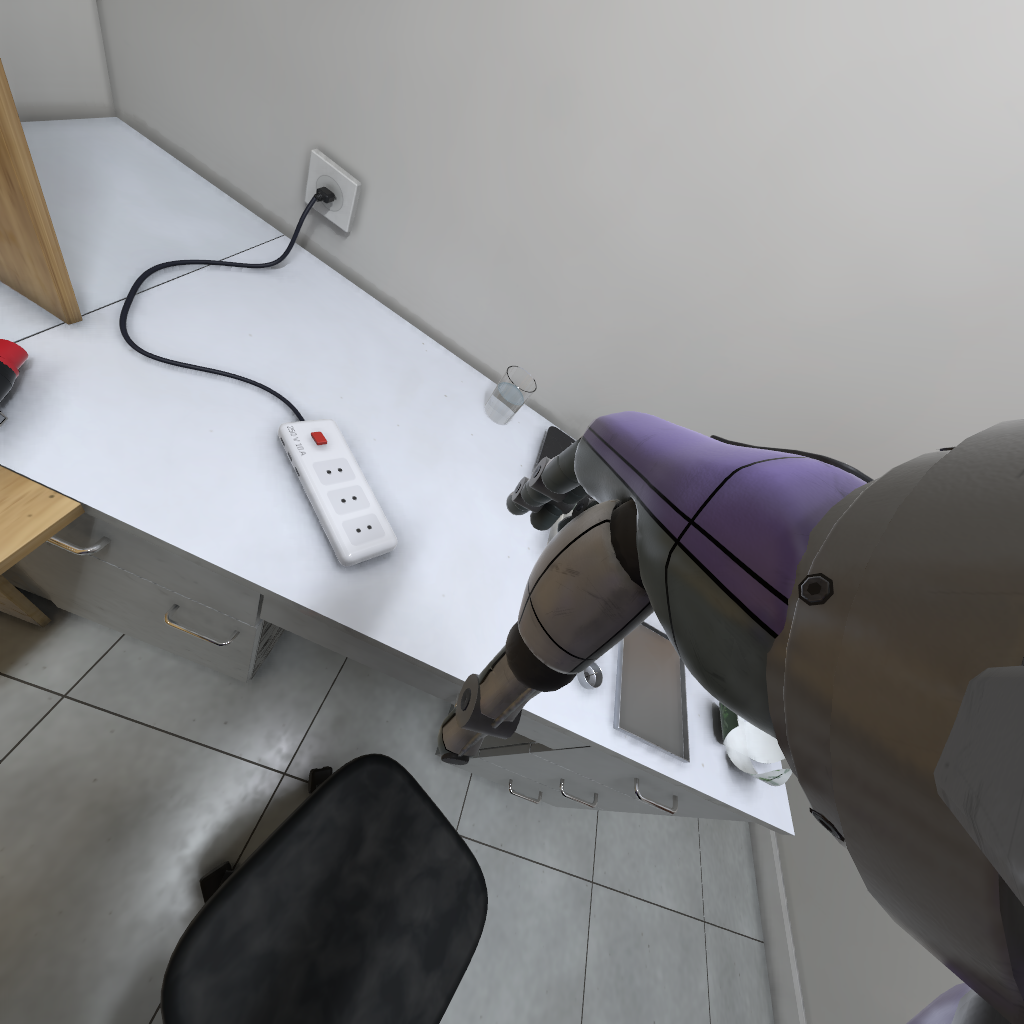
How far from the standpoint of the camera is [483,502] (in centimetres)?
68.4

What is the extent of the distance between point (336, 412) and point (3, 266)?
0.365m

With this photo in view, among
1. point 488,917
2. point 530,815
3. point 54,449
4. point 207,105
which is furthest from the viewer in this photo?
point 530,815

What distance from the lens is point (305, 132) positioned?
0.651 metres

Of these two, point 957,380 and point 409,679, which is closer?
point 409,679

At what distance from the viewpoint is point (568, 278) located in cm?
71.3

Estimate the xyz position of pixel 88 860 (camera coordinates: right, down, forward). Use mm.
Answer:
(-803, 661, 747)

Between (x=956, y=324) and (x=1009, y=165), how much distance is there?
205 mm

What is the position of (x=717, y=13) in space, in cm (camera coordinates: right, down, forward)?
(24.6, -59.8, 47.2)

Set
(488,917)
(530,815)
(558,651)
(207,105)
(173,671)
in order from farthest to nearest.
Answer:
(530,815) → (488,917) → (173,671) → (207,105) → (558,651)

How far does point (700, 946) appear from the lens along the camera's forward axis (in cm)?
126.1

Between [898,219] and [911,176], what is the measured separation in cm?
4.9

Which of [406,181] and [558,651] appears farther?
[406,181]

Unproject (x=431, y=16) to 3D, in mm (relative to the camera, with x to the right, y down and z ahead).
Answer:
(-108, -665, 528)

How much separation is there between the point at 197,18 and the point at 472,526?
2.817 ft

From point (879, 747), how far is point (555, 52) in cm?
80.0

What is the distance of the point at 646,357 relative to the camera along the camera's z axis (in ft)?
2.557

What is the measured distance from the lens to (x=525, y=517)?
2.360 feet

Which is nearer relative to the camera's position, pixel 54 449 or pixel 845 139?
pixel 54 449

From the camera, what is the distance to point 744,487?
0.065 m

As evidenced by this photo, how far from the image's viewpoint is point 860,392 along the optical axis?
0.732 meters

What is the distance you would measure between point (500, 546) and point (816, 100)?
2.382 feet

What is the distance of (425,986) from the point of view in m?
0.581
